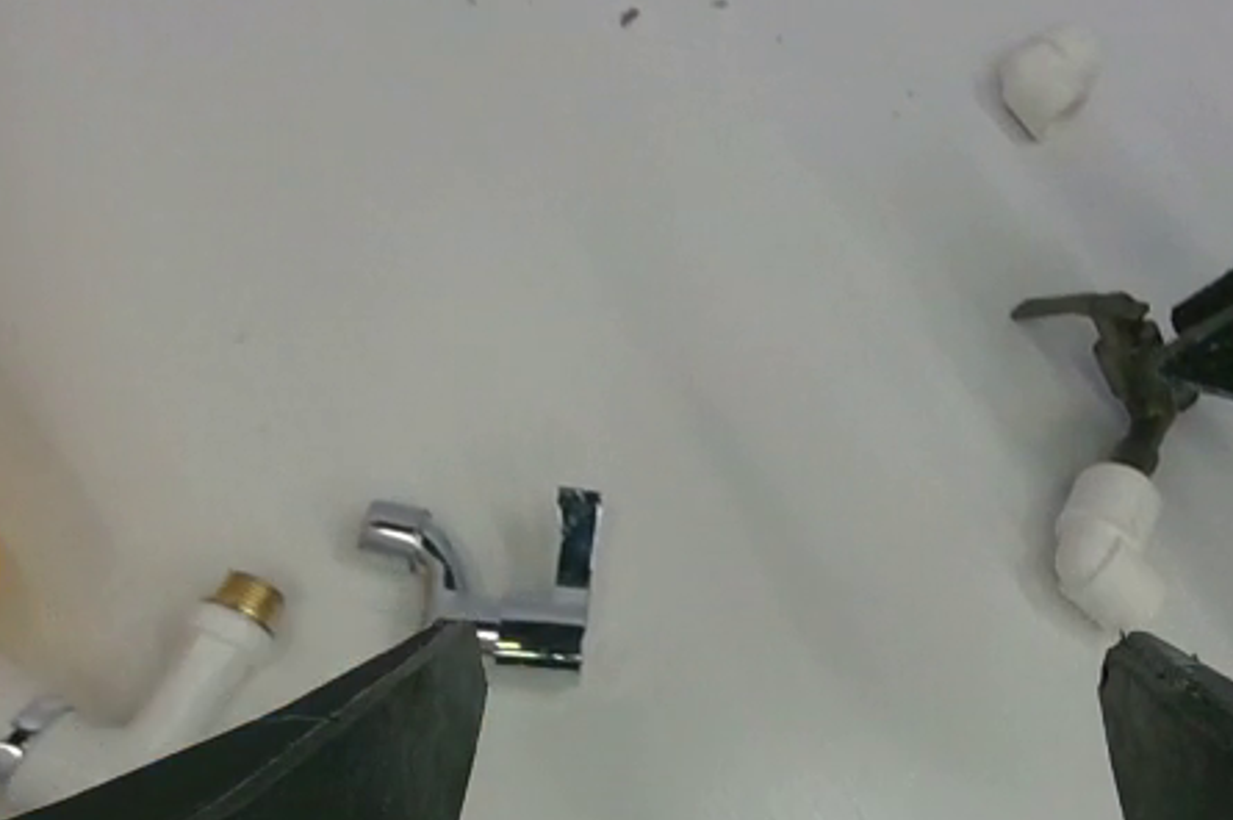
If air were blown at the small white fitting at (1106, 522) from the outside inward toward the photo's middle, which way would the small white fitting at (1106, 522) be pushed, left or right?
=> left
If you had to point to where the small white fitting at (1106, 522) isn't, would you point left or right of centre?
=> left
